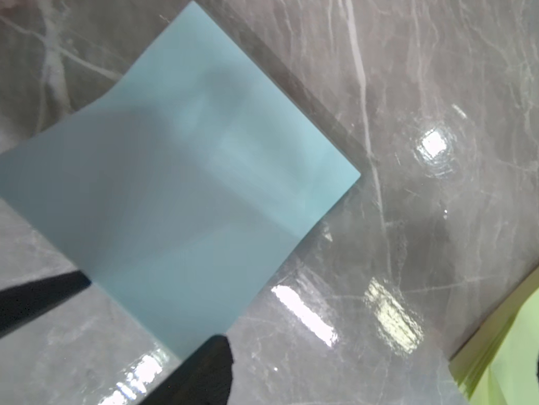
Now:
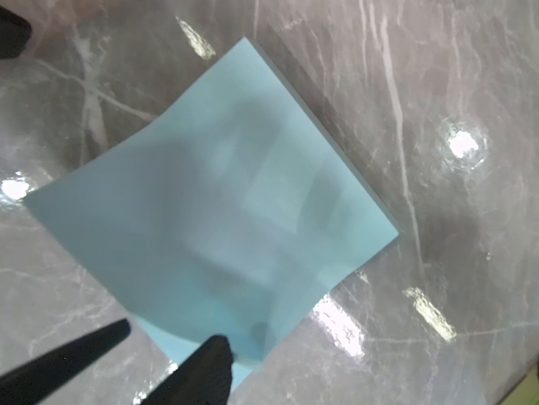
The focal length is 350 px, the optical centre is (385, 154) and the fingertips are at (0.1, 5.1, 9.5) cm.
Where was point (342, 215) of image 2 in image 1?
[308, 172]
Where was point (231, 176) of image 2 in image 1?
[197, 138]
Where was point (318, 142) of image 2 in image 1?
[284, 103]
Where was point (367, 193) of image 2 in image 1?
[331, 151]
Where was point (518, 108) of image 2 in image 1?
[472, 76]
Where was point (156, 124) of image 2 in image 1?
[121, 87]
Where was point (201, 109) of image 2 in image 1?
[166, 74]
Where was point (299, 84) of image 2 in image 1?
[266, 47]
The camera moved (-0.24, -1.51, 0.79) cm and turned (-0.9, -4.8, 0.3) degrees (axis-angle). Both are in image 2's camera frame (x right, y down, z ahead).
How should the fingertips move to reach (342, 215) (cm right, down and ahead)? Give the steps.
Match in image 1: (308, 172)
Lens distortion: small
With the camera's turn undone = (308, 172) rotated by (0.9, 4.8, -0.3) degrees = (338, 167)
Parallax in y = 167 - 215 = -48 px
Pixels from centre = 167 - 154 = 13 px
Depth = (focal length * move down - pixels from centre * move ahead) / parallax = (350 * (-1.51) - 13 * 0.79) / (-48) = (-528.5 - 10.27) / (-48) = -538.77 / (-48) = 11.2 cm
Right of the camera ~ -1.4 cm
Down from the camera ~ 1.8 cm
Offset = (right, down, depth) - fingertips = (-1.4, 1.8, 11.2) - (0.1, 5.1, 9.5) = (-1.5, -3.3, 1.7) cm
If I closed now, would that point be between the fingertips? no
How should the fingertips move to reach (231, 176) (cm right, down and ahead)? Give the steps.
Match in image 1: (197, 138)
Lens distortion: small
With the camera's turn undone = (197, 138) rotated by (0.9, 4.8, -0.3) degrees = (233, 134)
Parallax in y = 134 - 176 = -42 px
Pixels from centre = 134 - 154 = -20 px
Depth = (focal length * move down - pixels from centre * move ahead) / parallax = (350 * (-1.51) - (-20) * 0.79) / (-42) = (-528.5 - (-15.8)) / (-42) = -512.7 / (-42) = 12.2 cm
Right of the camera = (x - centre x) * depth / focal length = (231 - 385) * 12.2 / 350 = -5.4 cm
Down from the camera = (y - centre y) * depth / focal length = (176 - 154) * 12.2 / 350 = 0.8 cm
Offset = (right, down, depth) - fingertips = (-5.4, 0.8, 12.2) - (0.1, 5.1, 9.5) = (-5.5, -4.3, 2.7) cm
If I closed now, would that point be between the fingertips? no
